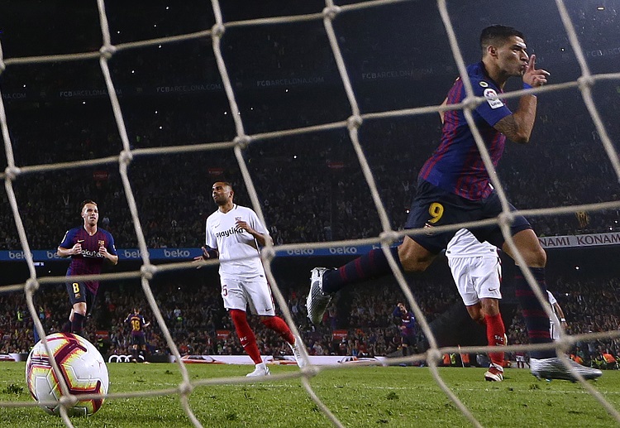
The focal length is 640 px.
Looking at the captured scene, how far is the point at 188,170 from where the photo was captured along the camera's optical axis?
67.3 ft

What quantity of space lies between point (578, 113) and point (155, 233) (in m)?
13.1

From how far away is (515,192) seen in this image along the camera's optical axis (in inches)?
703

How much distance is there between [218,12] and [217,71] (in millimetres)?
18144

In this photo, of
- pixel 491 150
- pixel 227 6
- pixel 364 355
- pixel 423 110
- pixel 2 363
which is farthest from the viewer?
pixel 227 6

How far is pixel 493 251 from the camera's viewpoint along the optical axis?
17.9 feet

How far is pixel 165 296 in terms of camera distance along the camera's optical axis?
18781 mm

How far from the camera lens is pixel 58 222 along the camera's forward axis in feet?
61.6

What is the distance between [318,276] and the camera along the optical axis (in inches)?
160

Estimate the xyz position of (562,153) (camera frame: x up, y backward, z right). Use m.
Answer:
(1.76, -18.72, 7.35)

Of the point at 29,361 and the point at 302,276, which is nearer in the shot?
the point at 29,361

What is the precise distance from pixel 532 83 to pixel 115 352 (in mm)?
13764

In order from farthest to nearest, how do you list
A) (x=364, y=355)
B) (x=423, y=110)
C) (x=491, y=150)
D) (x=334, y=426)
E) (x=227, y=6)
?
(x=227, y=6) → (x=364, y=355) → (x=491, y=150) → (x=334, y=426) → (x=423, y=110)

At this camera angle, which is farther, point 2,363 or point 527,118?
point 2,363

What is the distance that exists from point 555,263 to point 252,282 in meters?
13.5

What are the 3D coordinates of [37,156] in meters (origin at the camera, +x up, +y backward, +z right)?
(1.84, -20.80, -8.81)

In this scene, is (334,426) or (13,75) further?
(13,75)

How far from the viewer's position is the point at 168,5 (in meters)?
19.5

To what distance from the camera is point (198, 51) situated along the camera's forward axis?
20672 millimetres

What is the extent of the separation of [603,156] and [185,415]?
17220 mm

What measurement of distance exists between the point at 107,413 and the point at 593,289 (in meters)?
15.6

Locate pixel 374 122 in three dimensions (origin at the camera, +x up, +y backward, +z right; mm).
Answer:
(2955, -20703, 2089)

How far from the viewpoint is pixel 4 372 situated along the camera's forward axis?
744 cm
